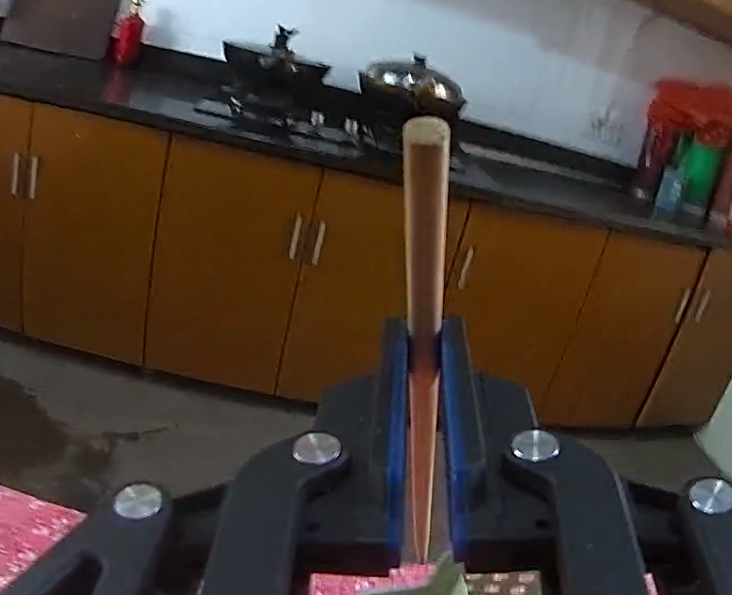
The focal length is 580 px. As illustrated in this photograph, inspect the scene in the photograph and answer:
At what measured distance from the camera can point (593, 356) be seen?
1663mm

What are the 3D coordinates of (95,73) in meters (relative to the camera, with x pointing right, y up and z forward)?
(-0.807, 0.611, 1.458)

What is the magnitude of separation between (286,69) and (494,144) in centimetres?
84.0

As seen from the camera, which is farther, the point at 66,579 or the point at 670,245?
the point at 670,245

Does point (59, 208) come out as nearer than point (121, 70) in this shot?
Yes

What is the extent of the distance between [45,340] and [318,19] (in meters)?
1.31

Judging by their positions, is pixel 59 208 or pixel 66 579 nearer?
pixel 66 579

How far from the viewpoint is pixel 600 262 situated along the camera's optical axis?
1521 mm

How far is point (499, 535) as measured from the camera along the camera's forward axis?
7.2 cm

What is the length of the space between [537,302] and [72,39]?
1670mm

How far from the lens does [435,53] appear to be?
178.0 cm

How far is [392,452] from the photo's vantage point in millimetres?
84

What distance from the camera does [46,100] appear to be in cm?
121.1

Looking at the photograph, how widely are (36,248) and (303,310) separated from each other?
29.55 inches

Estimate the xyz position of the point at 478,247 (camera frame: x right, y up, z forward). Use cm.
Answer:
(28.9, 12.7, 146.8)

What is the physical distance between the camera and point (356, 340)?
1560 mm

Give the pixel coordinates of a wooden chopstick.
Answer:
(423, 231)

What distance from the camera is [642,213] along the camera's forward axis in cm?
164.1
